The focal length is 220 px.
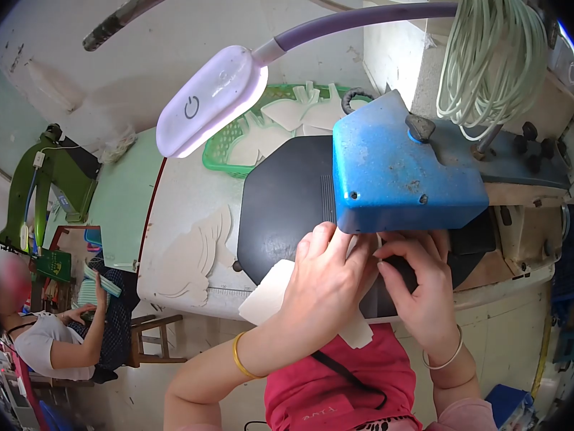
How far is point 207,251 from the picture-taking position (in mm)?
435

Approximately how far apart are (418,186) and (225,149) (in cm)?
44.6

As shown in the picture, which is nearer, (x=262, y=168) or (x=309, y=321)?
(x=309, y=321)

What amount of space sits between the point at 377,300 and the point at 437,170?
144 mm

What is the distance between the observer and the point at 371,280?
210 mm

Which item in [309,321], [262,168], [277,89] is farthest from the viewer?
[277,89]

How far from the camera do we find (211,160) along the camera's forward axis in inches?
17.13

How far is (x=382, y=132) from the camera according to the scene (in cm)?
13.8

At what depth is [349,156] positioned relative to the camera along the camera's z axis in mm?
134

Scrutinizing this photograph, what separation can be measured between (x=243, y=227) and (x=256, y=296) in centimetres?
8.0

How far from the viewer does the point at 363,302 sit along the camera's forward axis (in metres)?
0.205

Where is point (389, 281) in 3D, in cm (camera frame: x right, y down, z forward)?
(9.5, 6.0, 18.3)

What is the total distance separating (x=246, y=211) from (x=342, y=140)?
153 millimetres

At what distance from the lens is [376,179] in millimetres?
124

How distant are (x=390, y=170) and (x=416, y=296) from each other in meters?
0.118

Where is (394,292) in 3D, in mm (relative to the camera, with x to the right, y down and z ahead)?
(98, 69, 175)

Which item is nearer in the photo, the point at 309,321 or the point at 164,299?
the point at 309,321

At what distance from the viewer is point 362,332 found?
0.193m

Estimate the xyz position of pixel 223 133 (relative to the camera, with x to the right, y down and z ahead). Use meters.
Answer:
(-0.145, -0.188, 0.471)

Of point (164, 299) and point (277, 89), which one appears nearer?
point (164, 299)

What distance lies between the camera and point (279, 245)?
0.784 ft

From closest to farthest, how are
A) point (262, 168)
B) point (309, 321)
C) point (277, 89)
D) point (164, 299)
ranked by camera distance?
point (309, 321)
point (262, 168)
point (164, 299)
point (277, 89)

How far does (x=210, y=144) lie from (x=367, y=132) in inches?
15.11
